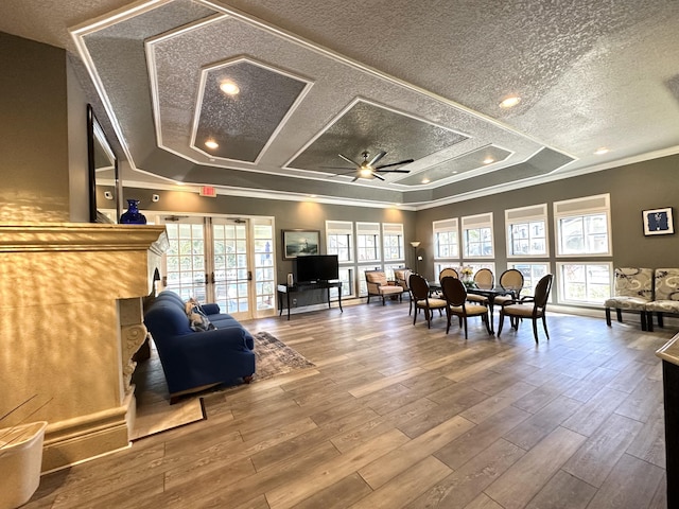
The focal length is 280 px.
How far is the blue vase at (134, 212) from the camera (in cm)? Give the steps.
Opposite edges: (119, 219), (146, 219)
Physical size ≈ 25.7 cm
Apparent size = 146 - 119 = 27 px
Distance from the camera = focal length × physical size / apparent size = 280 × 25.7 / 27 = 266.5 cm
